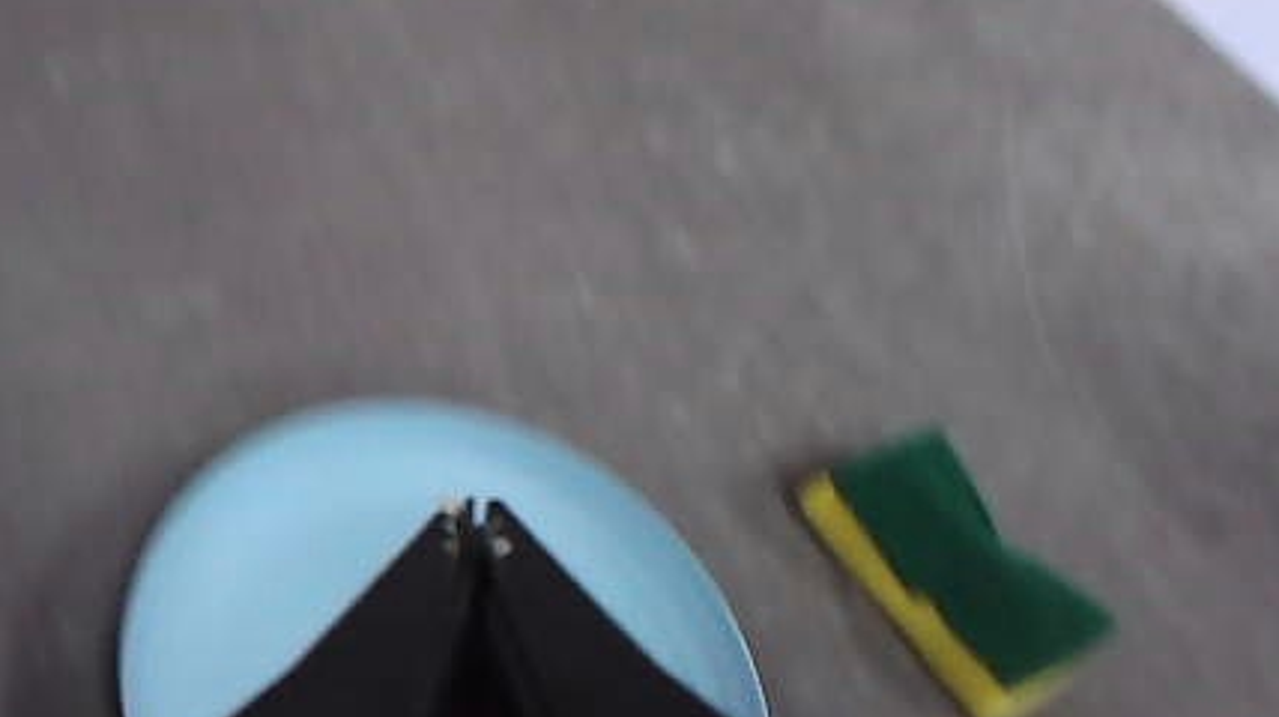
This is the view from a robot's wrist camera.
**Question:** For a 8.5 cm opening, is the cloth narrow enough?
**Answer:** Yes.

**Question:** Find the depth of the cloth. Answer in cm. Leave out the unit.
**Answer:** 49.5

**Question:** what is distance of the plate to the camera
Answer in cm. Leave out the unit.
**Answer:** 43.6

